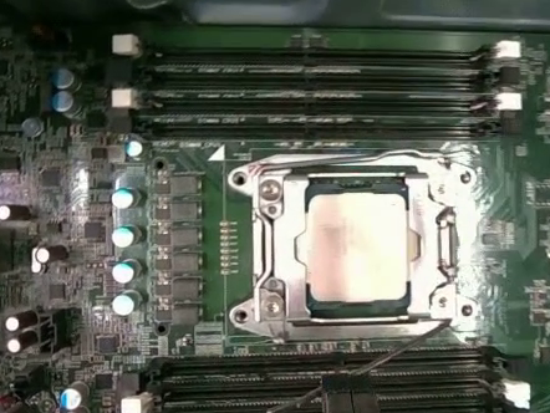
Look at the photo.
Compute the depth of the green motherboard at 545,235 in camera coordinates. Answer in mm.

203

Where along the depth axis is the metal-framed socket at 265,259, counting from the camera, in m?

0.20

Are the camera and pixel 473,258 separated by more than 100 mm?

Yes

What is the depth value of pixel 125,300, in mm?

196

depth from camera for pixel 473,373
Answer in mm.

199

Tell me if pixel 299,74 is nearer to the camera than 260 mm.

Yes

